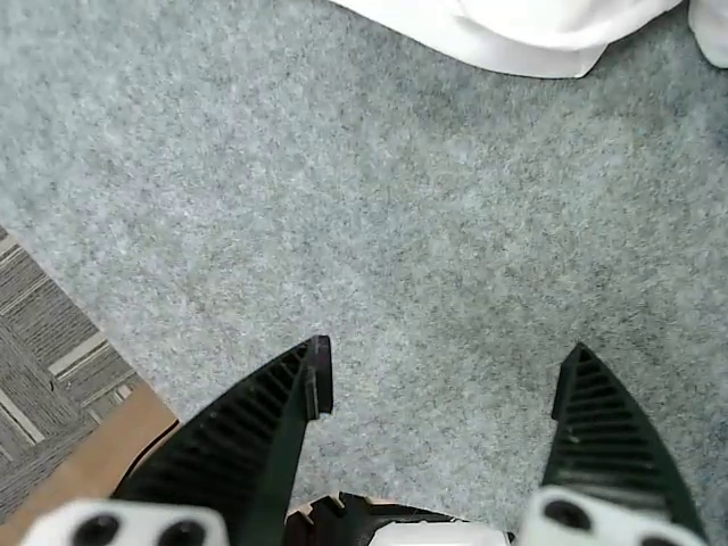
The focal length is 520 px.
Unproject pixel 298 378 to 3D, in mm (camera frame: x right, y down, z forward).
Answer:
(-11, 24, 114)

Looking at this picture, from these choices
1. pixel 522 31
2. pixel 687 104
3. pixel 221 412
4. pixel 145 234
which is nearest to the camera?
pixel 221 412

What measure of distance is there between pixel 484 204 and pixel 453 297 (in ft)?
0.126

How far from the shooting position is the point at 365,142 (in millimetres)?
191

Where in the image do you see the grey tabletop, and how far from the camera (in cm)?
(375, 193), 19.5 cm

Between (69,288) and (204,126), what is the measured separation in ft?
0.294

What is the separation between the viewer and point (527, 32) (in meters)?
0.137

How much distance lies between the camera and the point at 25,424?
120.2 centimetres

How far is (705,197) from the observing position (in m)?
0.186

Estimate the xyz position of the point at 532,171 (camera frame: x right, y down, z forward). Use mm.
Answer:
(67, -35, 189)

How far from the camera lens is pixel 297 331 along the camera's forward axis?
0.699ft

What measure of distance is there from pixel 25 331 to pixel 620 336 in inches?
48.46

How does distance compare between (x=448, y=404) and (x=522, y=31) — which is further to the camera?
(x=448, y=404)

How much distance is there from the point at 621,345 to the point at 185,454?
177 millimetres

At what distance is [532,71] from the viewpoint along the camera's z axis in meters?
0.178

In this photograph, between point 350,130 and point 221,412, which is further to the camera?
point 350,130

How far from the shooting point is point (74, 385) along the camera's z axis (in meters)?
1.155

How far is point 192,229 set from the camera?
0.670ft
